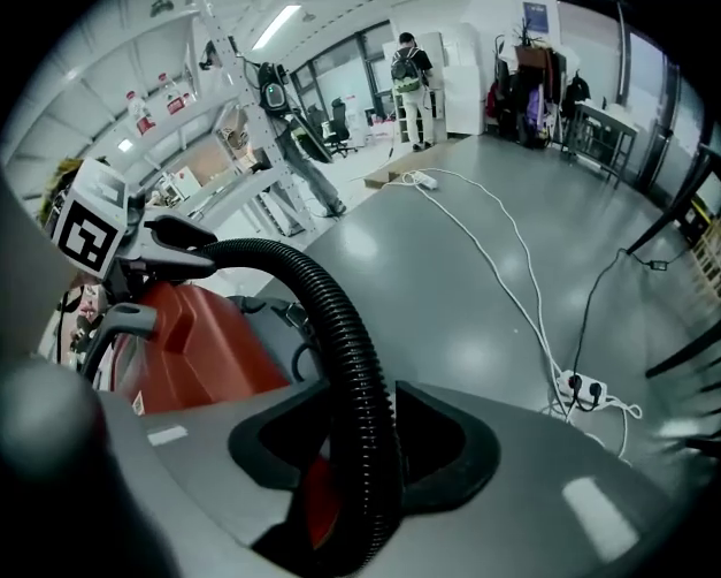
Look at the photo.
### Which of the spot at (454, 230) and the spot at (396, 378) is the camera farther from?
spot at (454, 230)

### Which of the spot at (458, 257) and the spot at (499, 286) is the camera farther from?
spot at (458, 257)

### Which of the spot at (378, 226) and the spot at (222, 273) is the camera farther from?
spot at (222, 273)

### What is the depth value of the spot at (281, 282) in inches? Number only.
28.3

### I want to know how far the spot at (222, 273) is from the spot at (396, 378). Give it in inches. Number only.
57.7

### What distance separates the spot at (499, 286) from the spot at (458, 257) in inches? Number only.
6.9

